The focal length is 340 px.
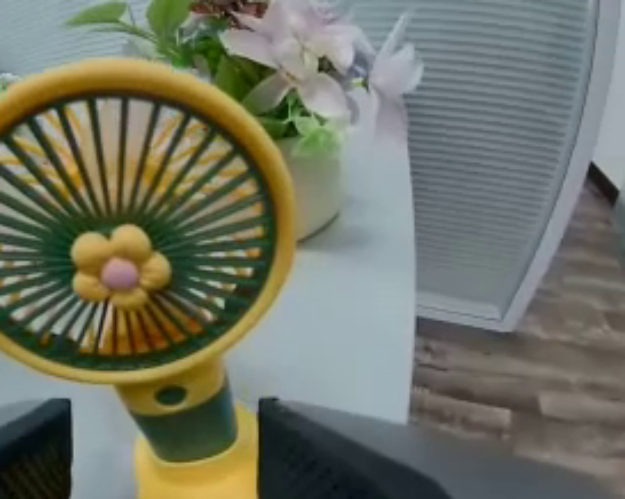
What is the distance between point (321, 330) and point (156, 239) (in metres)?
0.146

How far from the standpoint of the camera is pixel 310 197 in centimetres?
24.4

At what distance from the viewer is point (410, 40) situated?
777 mm

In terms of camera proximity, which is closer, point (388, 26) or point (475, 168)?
point (388, 26)

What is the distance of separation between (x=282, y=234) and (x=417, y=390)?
1103 millimetres

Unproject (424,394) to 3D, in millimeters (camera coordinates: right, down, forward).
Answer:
(343, 412, 1035)

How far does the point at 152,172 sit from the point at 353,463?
7.0 centimetres

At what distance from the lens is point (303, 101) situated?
17.0 cm

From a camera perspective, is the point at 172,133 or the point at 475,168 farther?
the point at 475,168

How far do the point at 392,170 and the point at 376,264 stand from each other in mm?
149

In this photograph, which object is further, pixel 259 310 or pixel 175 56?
pixel 175 56

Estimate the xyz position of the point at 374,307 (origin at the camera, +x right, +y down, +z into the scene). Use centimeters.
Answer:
(3.7, 3.4, 21.7)

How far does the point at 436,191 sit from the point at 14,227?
3.413ft

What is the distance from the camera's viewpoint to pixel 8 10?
748mm

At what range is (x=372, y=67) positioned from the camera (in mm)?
163

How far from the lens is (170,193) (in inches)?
2.50

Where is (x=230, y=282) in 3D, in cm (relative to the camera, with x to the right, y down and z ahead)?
(-1.8, 0.8, 7.6)

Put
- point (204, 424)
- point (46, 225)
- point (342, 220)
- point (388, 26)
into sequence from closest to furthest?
point (46, 225) → point (204, 424) → point (342, 220) → point (388, 26)

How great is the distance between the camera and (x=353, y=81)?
0.561 ft

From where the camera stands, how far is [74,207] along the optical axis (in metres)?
0.055

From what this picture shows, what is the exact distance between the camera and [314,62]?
164mm

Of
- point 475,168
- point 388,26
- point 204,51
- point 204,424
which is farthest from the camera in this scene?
point 475,168

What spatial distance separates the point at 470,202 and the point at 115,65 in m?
1.065
